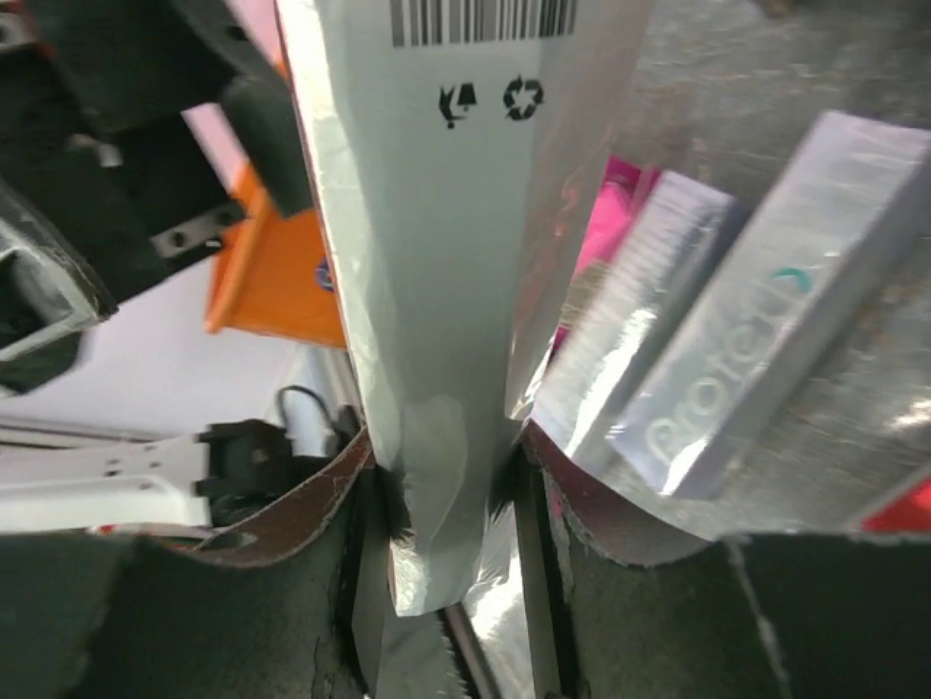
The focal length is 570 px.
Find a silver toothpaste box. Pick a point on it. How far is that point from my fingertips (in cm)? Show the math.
Where the fingertips would meet: at (455, 430), depth ~ 14.9 cm
Silver toothpaste box: at (845, 210), depth ~ 21.1 cm
Forward = object depth - fingertip depth = 21.1 - 14.9 = 6.2 cm
Right of the fingertips ~ 14.6 cm
Down from the fingertips ~ -7.3 cm
Straight-line distance = sqrt(forward**2 + right**2 + down**2) = sqrt(6.2**2 + 14.6**2 + (-7.3)**2) = 17.5 cm
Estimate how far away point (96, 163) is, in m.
0.19
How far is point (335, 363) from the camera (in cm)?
68.6
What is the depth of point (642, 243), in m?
0.29
